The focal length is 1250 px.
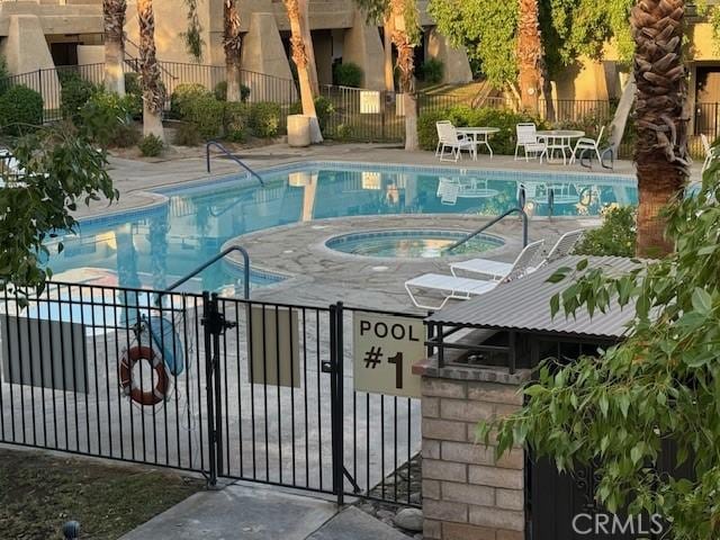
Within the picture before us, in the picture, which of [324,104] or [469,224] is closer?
[469,224]

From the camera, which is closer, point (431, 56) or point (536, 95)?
point (536, 95)

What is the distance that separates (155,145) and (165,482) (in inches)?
874

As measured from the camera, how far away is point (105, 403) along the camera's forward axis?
36.0 ft

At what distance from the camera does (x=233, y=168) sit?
28969mm

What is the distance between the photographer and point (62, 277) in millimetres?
18219

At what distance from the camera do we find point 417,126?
106 ft

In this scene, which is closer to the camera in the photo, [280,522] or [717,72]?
[280,522]

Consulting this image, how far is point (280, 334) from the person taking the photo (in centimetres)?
862

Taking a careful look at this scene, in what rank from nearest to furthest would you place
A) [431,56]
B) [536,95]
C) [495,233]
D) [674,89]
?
1. [674,89]
2. [495,233]
3. [536,95]
4. [431,56]

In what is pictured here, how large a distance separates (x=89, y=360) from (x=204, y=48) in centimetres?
2923

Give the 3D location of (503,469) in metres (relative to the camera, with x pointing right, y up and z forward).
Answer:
(0.85, -1.18, 7.37)

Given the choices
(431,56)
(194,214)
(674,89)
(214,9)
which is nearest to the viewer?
(674,89)

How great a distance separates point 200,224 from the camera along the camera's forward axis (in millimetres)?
23609

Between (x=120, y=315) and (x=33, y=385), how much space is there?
523cm

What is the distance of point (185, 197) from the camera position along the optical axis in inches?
1036

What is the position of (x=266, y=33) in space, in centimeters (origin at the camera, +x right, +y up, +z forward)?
(-319, 803, 4225)

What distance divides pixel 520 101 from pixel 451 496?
2739 centimetres

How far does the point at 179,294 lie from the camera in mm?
8992

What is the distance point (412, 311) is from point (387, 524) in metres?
6.48

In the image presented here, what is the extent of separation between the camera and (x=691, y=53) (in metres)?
30.1

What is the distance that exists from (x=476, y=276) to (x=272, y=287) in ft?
8.90

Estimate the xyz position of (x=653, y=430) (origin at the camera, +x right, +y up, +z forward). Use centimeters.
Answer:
(85, -46, 360)
